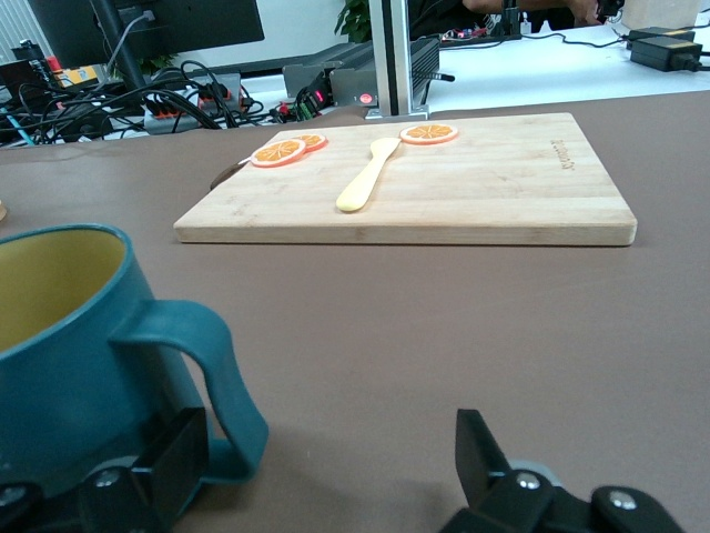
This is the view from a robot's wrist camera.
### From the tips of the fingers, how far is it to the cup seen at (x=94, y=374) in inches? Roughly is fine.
About 3 in.

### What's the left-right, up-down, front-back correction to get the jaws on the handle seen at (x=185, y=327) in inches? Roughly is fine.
Left by 2 in, up by 2 in, back by 1 in.

